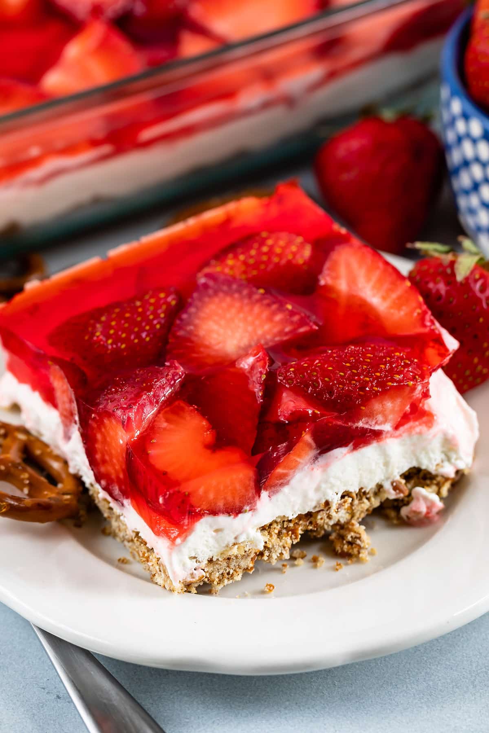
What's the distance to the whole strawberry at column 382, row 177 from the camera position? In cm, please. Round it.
Close to 40cm.
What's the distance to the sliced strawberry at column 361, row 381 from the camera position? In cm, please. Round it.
Close to 29cm.
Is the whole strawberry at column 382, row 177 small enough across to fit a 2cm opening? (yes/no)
No.
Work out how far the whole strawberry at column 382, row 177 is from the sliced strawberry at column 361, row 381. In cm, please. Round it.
Roughly 13cm.
